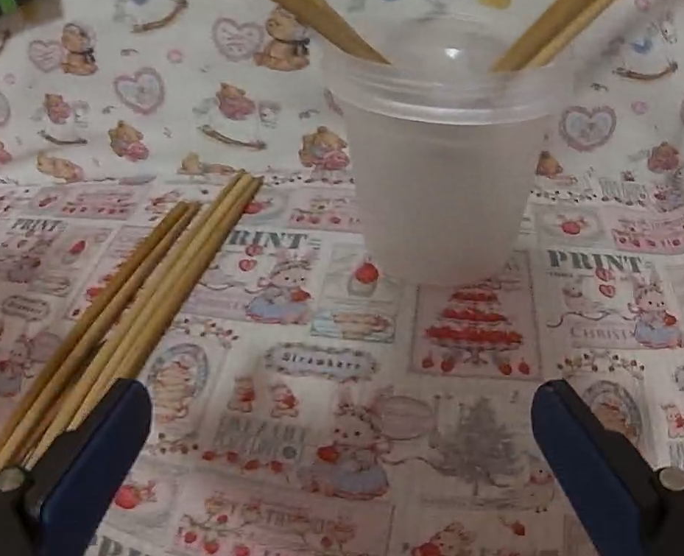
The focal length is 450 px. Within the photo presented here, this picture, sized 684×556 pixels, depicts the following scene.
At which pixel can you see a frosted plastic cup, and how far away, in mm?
[440, 166], 146 mm

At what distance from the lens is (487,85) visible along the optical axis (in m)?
0.12

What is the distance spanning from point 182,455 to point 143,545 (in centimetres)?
3.9

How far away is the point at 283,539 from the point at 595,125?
0.25m

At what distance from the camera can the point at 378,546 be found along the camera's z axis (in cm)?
12.8

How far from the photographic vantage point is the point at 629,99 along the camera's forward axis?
0.647 ft

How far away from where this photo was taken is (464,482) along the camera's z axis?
0.14 meters

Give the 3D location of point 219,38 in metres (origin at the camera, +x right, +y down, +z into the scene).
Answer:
(-0.064, -0.124, 0.206)

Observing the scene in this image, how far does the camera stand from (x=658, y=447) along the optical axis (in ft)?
0.44

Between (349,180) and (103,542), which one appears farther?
(349,180)

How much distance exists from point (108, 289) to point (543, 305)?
8.27 inches

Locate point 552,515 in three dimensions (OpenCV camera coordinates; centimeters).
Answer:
(7.1, 8.2, 12.6)

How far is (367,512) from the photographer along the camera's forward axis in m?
0.14

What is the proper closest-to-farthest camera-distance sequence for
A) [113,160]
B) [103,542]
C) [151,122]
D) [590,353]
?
1. [103,542]
2. [590,353]
3. [151,122]
4. [113,160]

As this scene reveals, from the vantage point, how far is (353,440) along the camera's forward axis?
15.5cm

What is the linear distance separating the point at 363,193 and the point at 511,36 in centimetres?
10.8

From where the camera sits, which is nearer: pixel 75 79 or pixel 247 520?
pixel 247 520

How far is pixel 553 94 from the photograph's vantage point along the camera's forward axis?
127 mm
